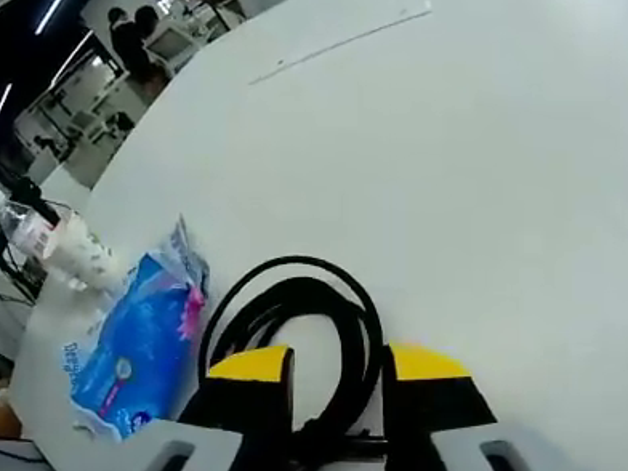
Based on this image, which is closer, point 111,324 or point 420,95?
point 111,324

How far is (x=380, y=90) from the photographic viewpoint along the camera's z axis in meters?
0.283

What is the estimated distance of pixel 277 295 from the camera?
0.636 ft

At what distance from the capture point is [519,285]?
0.135m

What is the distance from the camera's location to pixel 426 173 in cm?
20.3

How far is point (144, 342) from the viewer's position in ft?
0.656

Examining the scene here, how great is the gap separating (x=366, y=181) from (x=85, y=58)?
18.868 ft

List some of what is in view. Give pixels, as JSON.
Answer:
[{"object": "black cable coil", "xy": [284, 314]}]

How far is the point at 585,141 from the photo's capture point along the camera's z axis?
0.487ft

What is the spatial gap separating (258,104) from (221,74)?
29.1 cm

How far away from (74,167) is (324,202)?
15.979 ft

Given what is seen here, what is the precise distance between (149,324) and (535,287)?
0.227 meters

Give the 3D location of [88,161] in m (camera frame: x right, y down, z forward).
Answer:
(-3.045, -0.904, 3.746)

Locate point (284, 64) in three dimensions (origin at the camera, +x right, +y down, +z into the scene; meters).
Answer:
(-0.045, -0.247, 0.447)

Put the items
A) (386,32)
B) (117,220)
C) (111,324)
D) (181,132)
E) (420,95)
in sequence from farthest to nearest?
(181,132) → (117,220) → (386,32) → (420,95) → (111,324)

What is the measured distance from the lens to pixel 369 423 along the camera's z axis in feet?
0.444

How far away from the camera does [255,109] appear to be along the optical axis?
39.7 centimetres

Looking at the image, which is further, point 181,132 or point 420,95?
point 181,132
